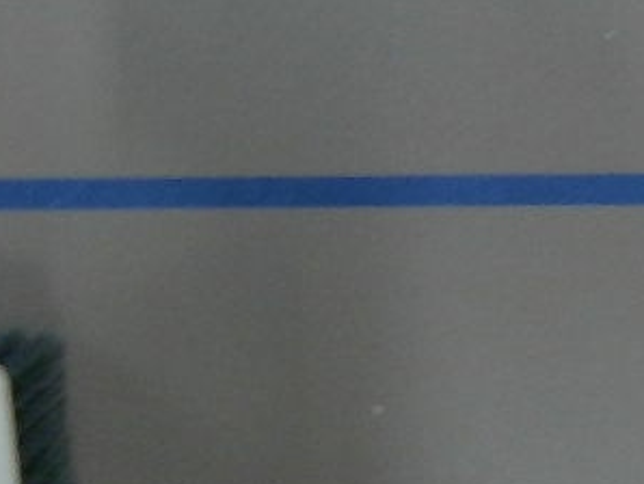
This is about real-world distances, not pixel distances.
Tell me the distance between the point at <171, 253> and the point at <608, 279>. Around 13.9 centimetres.
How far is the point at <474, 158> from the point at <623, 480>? Around 11.2 centimetres.
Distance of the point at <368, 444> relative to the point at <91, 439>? Around 8.8 centimetres.
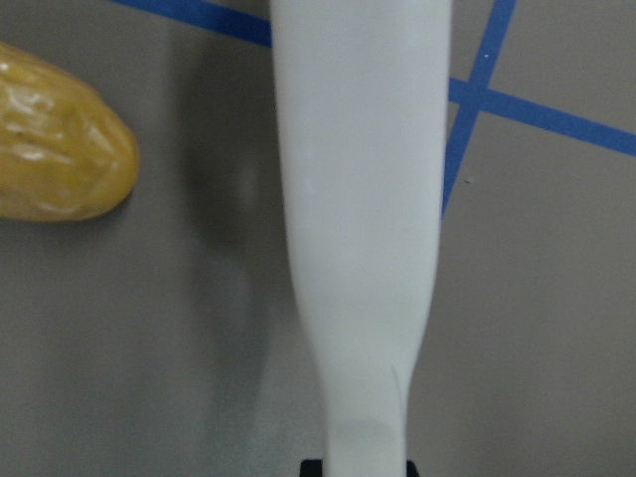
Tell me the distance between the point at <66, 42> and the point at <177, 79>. Around 4.3 centimetres.
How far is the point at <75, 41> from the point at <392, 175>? Around 14.8 centimetres.
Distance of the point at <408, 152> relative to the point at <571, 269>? Around 18.7 centimetres.
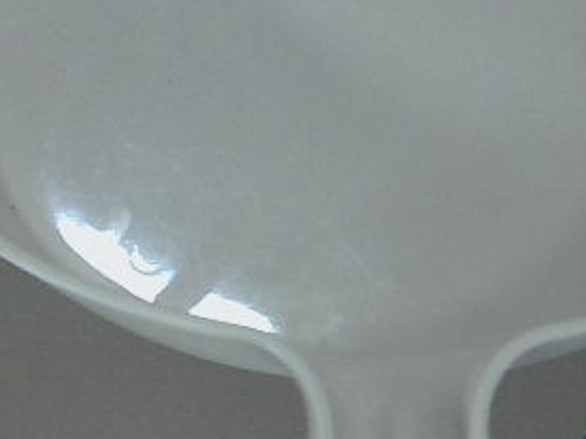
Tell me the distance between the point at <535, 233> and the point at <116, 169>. Around 9.8 centimetres.
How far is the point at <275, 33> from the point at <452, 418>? Around 11.8 centimetres.
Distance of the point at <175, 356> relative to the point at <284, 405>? Around 5.5 centimetres.
